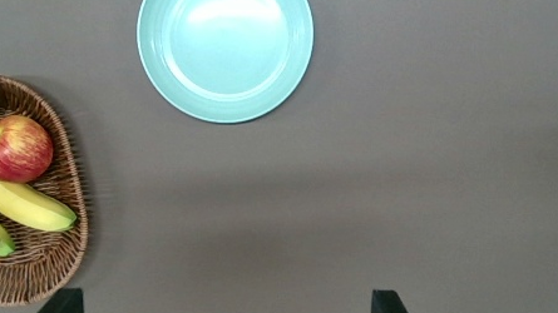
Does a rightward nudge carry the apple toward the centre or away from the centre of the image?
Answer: Toward the centre.
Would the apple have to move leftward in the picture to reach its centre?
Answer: No.
